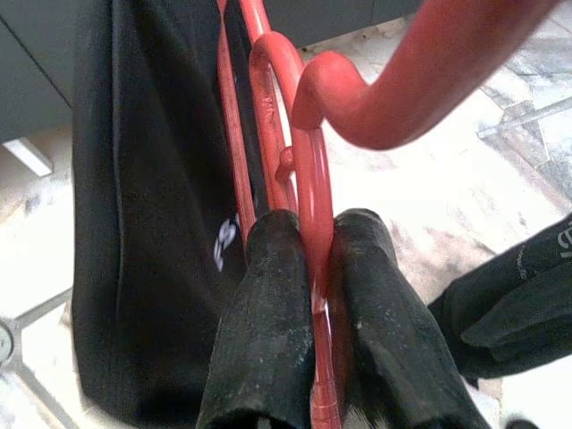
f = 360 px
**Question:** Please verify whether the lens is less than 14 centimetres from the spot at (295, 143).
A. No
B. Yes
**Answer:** B

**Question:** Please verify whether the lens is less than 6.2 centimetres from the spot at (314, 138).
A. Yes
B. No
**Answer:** B

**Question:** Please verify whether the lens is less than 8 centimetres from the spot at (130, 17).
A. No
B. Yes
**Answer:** A

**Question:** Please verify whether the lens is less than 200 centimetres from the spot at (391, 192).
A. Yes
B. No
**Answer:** A

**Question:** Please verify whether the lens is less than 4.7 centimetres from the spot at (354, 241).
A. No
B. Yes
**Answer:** A

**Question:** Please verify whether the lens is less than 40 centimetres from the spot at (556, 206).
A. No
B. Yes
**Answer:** A

